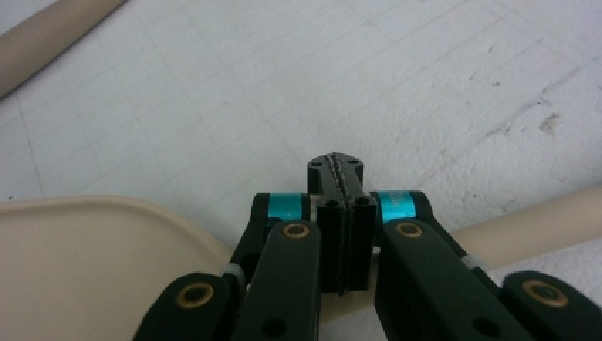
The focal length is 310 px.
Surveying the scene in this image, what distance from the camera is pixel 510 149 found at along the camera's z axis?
0.384ft

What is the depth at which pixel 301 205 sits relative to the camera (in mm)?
81

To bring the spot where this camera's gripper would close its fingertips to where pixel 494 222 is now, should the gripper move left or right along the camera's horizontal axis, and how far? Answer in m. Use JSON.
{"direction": "right", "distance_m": 0.048}

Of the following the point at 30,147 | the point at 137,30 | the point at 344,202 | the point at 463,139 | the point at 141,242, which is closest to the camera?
the point at 344,202

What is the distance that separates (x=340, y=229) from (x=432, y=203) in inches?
2.07

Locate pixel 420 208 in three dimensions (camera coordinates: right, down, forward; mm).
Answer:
(30, 10, 77)

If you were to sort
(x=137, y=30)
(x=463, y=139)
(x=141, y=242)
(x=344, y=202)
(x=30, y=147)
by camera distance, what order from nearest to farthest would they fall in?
1. (x=344, y=202)
2. (x=141, y=242)
3. (x=463, y=139)
4. (x=30, y=147)
5. (x=137, y=30)

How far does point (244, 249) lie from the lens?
0.237ft

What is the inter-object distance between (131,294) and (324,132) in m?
0.088

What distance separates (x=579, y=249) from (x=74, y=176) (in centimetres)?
19.2

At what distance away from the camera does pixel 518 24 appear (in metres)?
0.143

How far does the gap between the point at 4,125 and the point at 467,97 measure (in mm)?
214

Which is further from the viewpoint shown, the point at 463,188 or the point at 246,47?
the point at 246,47

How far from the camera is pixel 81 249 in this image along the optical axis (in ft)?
0.326

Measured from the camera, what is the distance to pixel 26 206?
110 mm

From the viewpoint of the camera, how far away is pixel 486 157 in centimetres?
11.7

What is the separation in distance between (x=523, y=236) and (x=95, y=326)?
123 mm

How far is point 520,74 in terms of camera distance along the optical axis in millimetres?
131

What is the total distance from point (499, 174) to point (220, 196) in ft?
0.346

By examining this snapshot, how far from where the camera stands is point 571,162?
0.369 ft

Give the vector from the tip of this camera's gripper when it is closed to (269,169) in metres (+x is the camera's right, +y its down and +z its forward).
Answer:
(-0.022, -0.007, 0.011)

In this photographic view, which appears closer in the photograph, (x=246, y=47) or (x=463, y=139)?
(x=463, y=139)

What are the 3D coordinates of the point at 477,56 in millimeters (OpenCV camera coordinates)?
(79, -51, 138)

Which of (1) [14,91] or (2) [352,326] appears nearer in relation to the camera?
(2) [352,326]

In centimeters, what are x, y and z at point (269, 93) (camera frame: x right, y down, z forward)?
(-1.5, -3.5, 14.1)

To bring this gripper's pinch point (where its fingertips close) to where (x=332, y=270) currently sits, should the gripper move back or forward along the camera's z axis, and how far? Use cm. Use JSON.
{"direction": "back", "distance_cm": 3.4}

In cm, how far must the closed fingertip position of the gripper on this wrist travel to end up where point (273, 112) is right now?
4.5
